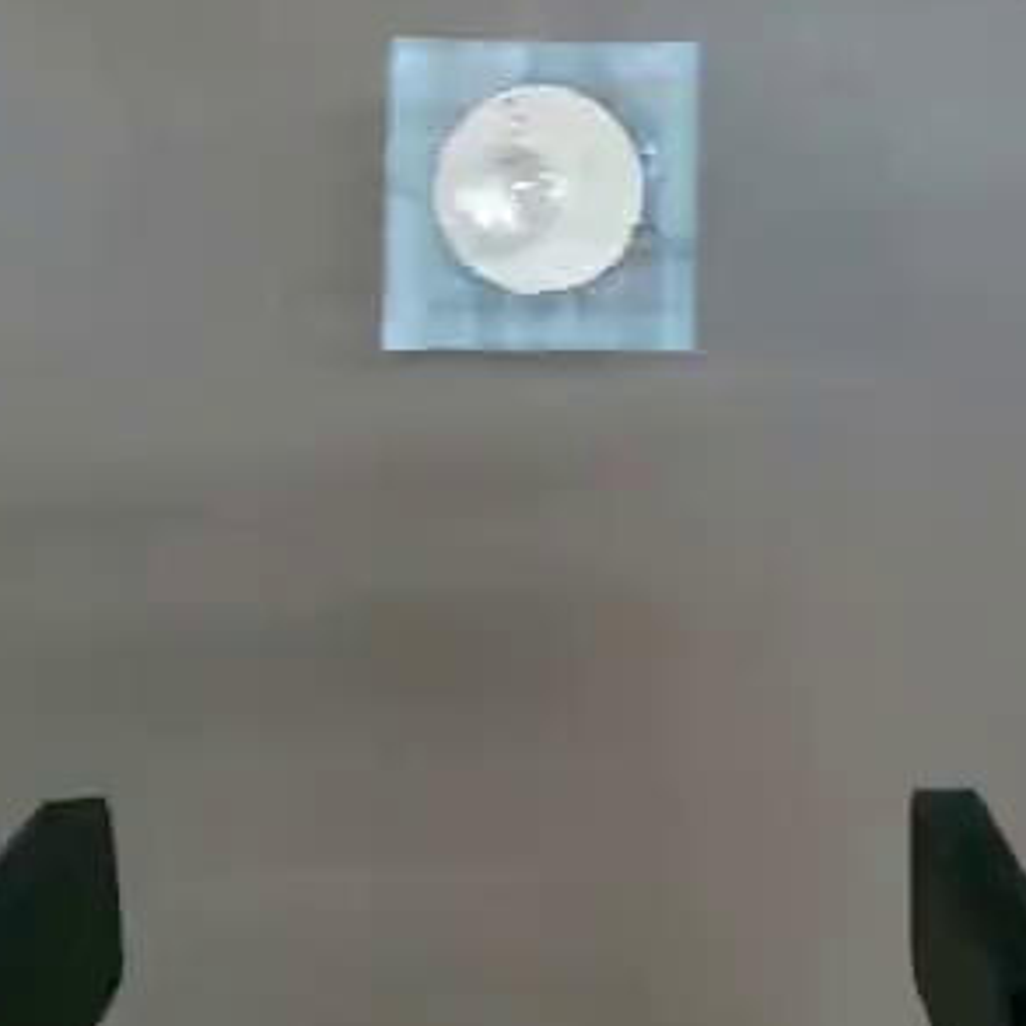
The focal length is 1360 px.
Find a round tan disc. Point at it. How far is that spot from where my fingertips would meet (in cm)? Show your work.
Where the fingertips would meet: pixel (525, 803), depth ≈ 15.6 cm
Round tan disc: pixel (537, 180), depth ≈ 54.1 cm
Ahead = object depth - fingertip depth = 54.1 - 15.6 = 38.5 cm
Right of the fingertips ≈ -1.6 cm
Down from the fingertips ≈ -11.3 cm
Total distance = sqrt(ahead^2 + right^2 + down^2) = sqrt(38.5^2 + (-1.6)^2 + (-11.3)^2) = 40.2 cm
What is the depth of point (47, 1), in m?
0.681
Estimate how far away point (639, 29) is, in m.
0.665
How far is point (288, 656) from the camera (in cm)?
69.4
